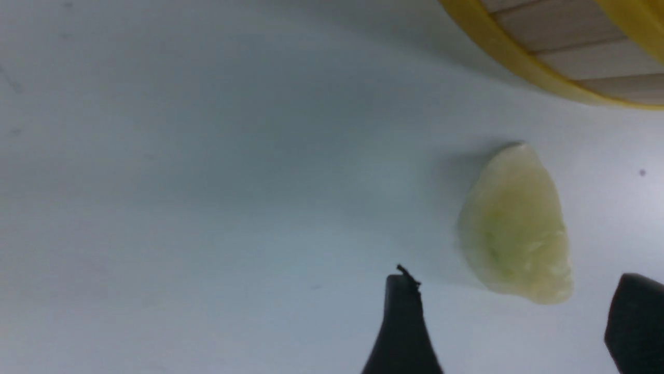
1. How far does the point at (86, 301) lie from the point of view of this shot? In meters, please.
about 0.136m
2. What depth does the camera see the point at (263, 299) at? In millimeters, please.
about 151mm
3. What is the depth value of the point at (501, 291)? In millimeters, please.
about 175mm
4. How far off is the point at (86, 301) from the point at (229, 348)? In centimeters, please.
about 4.4cm
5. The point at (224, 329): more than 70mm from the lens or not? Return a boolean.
true
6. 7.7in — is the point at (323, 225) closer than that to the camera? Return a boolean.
true
